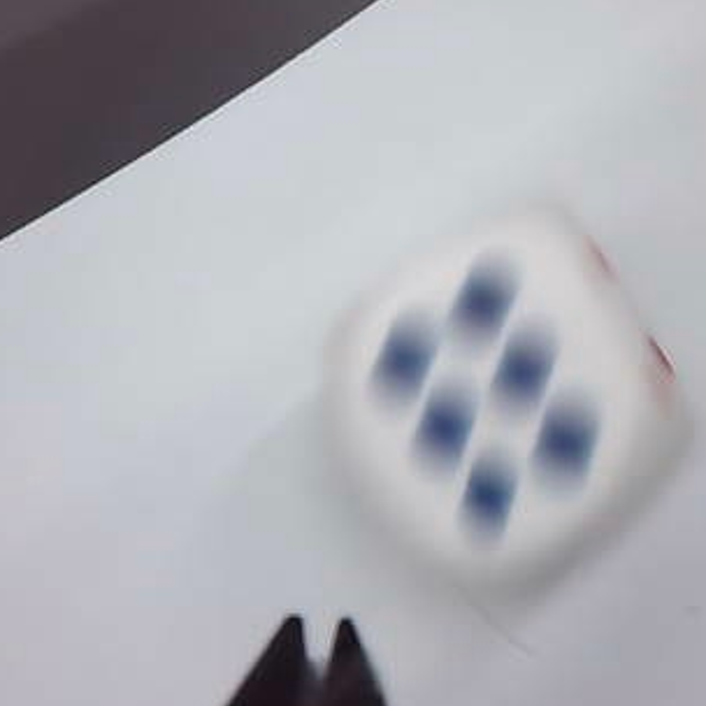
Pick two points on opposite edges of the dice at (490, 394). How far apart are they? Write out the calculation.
True size ≈ 12.1 cm
Opposite edges: (408, 262), (586, 548)
Size in pixels = sqrt((586 - 408)^2 + (548 - 262)^2) = 337 px
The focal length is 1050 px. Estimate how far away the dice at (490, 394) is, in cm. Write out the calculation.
Depth = focal length * true size / size in pixels = 1050 * 12.1 / 337 = 37.7 cm
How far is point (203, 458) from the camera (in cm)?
35.4
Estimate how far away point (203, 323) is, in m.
0.38
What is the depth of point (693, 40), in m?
0.46
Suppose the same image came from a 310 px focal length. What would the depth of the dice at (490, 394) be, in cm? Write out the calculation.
Depth = focal length * true size / size in pixels = 310 * 12.1 / 337 = 11.1 cm
